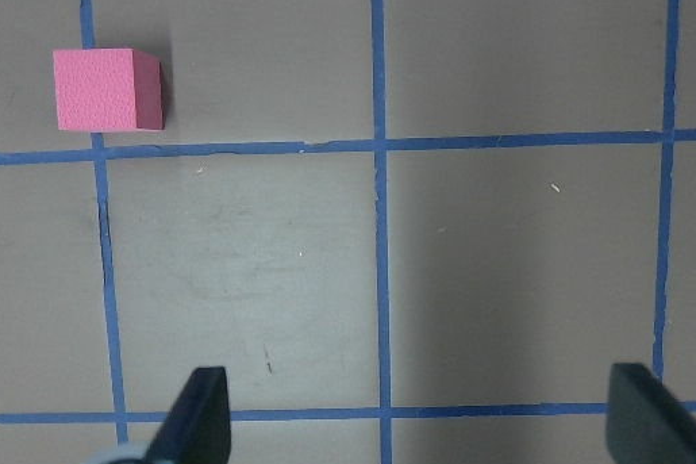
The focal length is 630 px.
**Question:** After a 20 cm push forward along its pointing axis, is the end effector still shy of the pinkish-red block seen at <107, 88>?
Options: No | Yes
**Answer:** Yes

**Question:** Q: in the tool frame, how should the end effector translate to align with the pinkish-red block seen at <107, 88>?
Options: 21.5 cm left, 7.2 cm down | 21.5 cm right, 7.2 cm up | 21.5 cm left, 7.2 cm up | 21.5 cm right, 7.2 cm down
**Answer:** 21.5 cm left, 7.2 cm up

